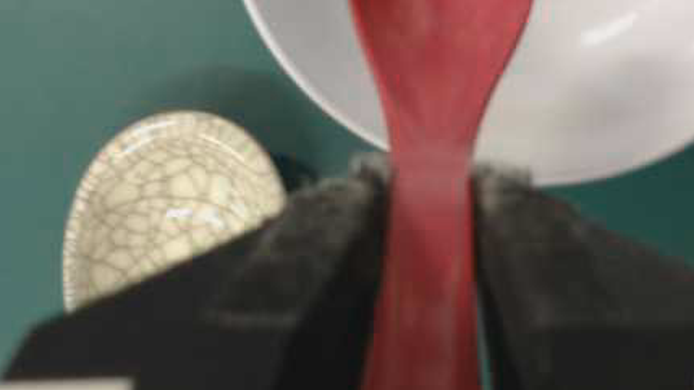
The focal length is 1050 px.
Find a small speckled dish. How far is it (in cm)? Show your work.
Position in the image: (183, 182)
Opposite edges: (65, 233), (259, 147)
Span in pixels = sqrt((259 - 65)**2 + (233 - 147)**2) = 212 px
True span ~ 6.0 cm
Distance from the camera = focal length * true span / span in pixels = 1050 * 6.0 / 212 = 29.7 cm
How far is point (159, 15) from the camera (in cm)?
32.8
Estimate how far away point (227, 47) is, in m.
0.326
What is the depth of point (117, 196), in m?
0.303
